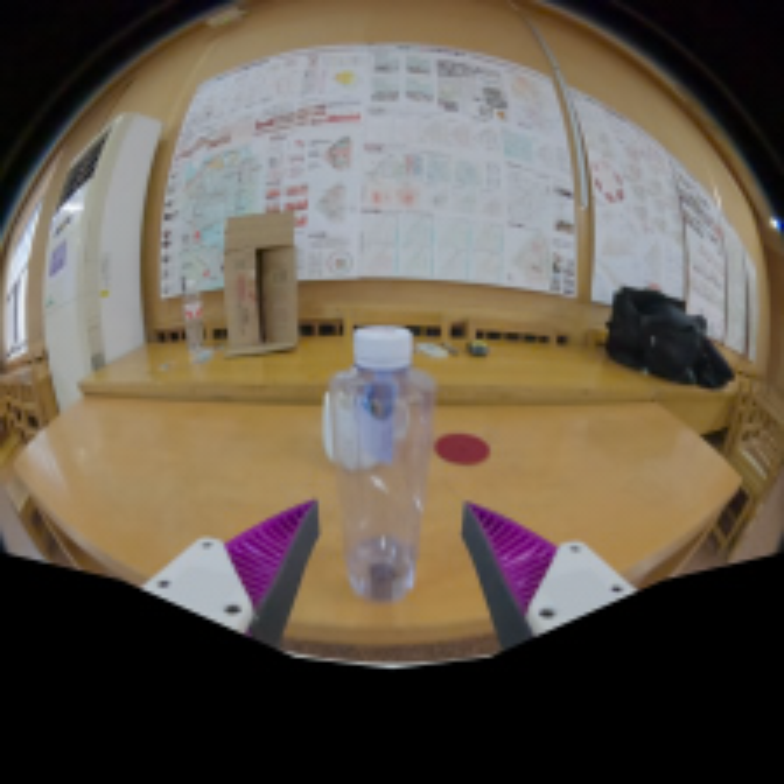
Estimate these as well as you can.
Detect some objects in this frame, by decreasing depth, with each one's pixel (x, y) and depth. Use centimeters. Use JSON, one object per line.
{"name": "cardboard box", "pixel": [260, 288], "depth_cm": 83.6}
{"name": "clear plastic bottle", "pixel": [190, 292], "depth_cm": 77.3}
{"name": "red round coaster", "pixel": [460, 449], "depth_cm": 47.4}
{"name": "white cup", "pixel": [351, 453], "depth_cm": 17.5}
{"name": "clear plastic bottle", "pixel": [379, 407], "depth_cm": 16.1}

